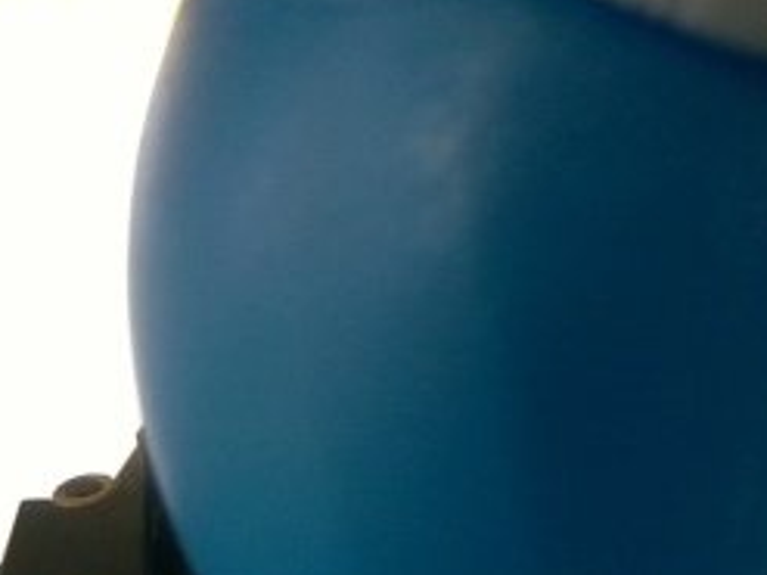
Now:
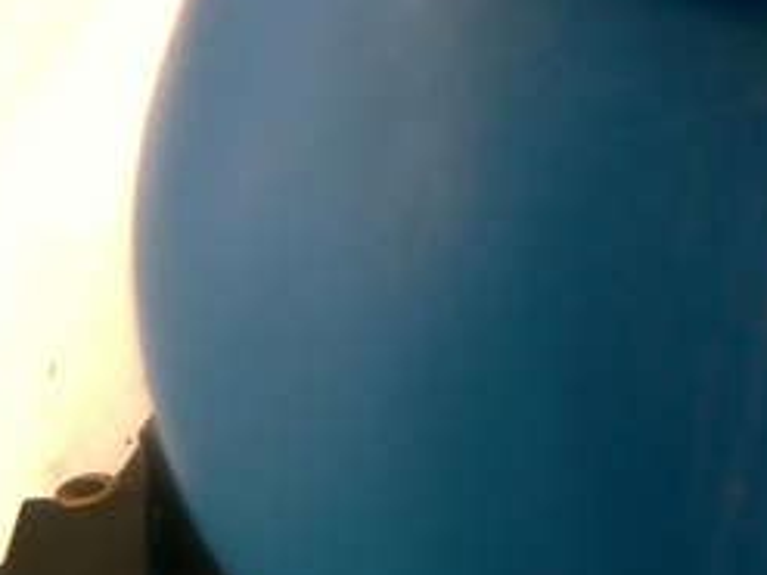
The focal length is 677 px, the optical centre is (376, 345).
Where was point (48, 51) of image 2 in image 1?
[71, 301]
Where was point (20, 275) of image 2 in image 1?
out of view
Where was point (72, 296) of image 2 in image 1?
out of view
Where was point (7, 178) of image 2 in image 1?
hidden
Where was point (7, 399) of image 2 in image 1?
out of view
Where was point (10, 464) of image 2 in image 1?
out of view
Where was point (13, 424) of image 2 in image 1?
out of view
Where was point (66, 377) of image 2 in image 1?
out of view
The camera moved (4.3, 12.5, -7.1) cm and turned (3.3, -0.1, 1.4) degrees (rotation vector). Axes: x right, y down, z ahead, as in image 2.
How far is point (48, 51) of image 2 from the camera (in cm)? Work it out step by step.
Same point in image 1: (71, 301)
Lens distortion: small
With the camera's turn undone = (71, 301) rotated by (-3.3, 0.1, -1.4) degrees = (72, 347)
Disparity in y = 347 - 51 = 296 px
Pixels from centre = 347 - 345 = 2 px
Depth = (focal length * move down - pixels from centre * move ahead) / disparity = (677 * 12.5 - 2 * (-7.1)) / 296 = (8462.5 - (-14.2)) / 296 = 8476.7 / 296 = 28.6 cm
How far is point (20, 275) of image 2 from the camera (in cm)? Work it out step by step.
Same point in image 1: out of view, so can't triangulate
Depth ~ 22.3 cm
